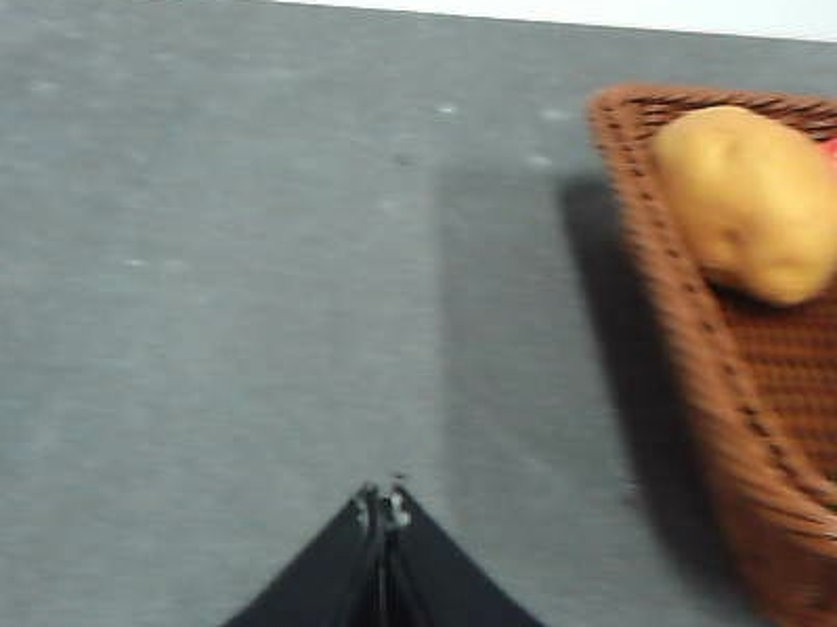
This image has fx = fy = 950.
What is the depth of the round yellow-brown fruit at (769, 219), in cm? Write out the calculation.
Real size: about 8.7 cm
Opposite edges: (700, 109), (815, 292)
Size in pixels = sqrt((815 - 700)^2 + (292 - 109)^2) = 216 px
Depth = focal length * real size / size in pixels = 950 * 8.7 / 216 = 38.3 cm
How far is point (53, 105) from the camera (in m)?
0.526
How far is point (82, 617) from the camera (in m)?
0.252
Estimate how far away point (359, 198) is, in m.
0.462
